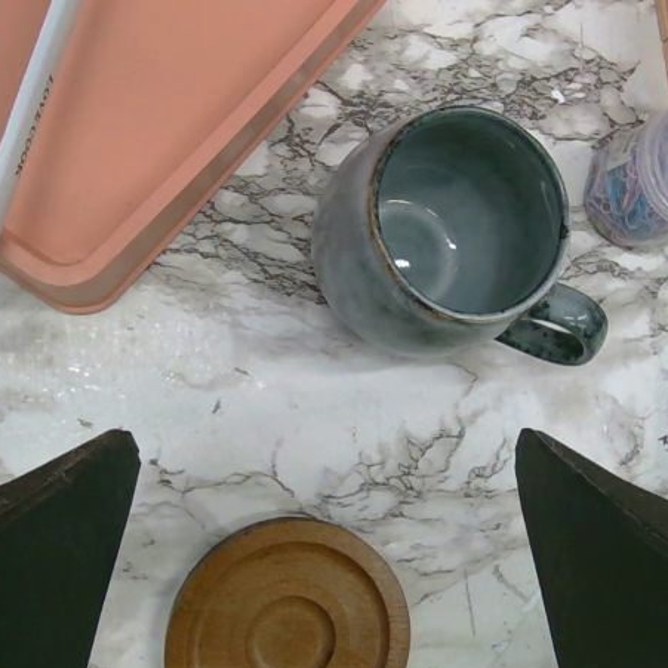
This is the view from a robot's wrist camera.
To fix the centring error on the grey-blue mug, should the camera be rotated left or right?
Answer: Right.
Looking through the wrist camera, on which side of the gripper would you not find the grey-blue mug: left or right?
Answer: Left.
Which way should I slide the picture under the crop box to centre the tray @ (185, 73), left or right?
Answer: Right.
